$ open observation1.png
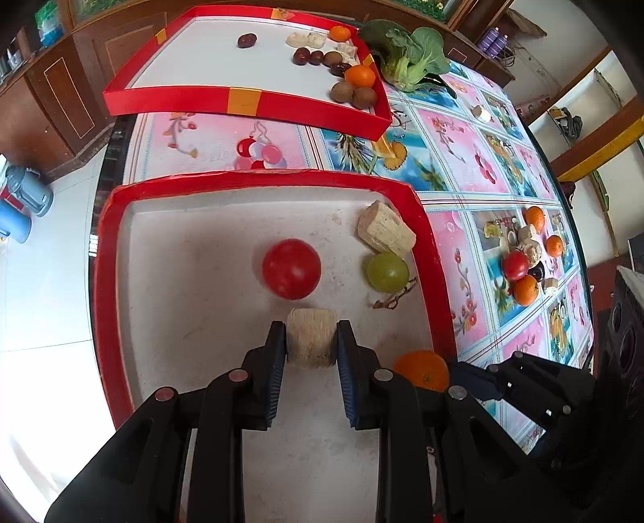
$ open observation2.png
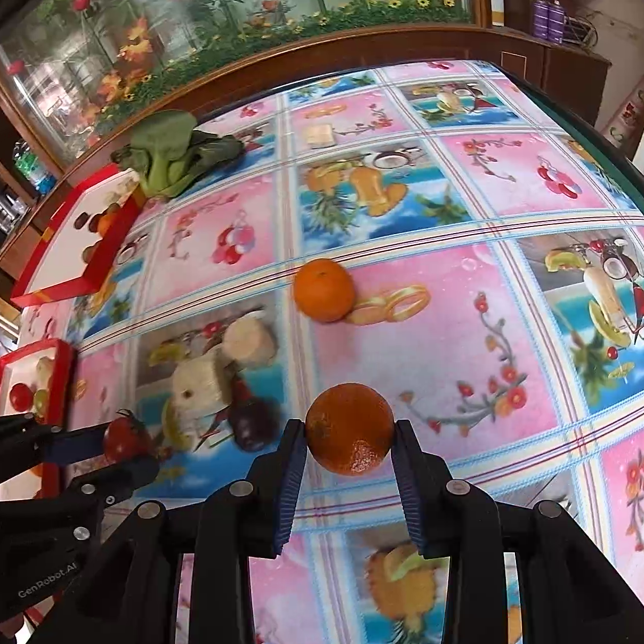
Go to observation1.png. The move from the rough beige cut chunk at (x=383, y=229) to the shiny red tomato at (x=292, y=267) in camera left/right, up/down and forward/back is 5.5 cm left, 2.3 cm down and 2.7 cm back.
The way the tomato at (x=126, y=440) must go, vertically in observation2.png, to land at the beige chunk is up.
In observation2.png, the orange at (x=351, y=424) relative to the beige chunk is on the right.
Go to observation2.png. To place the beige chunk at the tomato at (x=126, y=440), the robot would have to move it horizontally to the left in the image.
